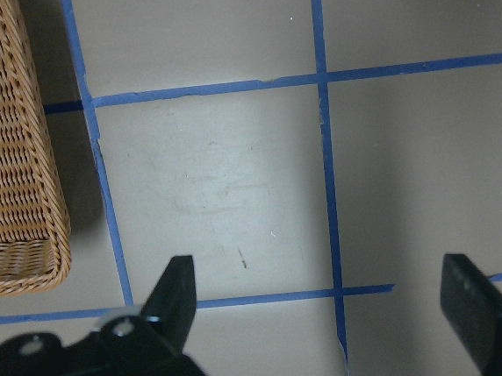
Determine the left-right offset of the basket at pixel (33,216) from the fingertips. I need it in millimeters.
Left by 281 millimeters

Does the TCP fall short of the basket after 500 millimeters along its heading?
No

